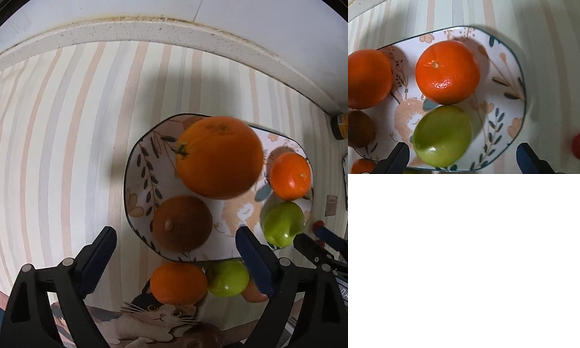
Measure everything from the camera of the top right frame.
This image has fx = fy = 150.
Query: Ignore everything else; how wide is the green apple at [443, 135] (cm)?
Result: The width across the green apple at [443, 135] works out to 4.9 cm.
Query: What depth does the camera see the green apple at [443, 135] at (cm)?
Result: The green apple at [443, 135] sits 12.5 cm from the camera.
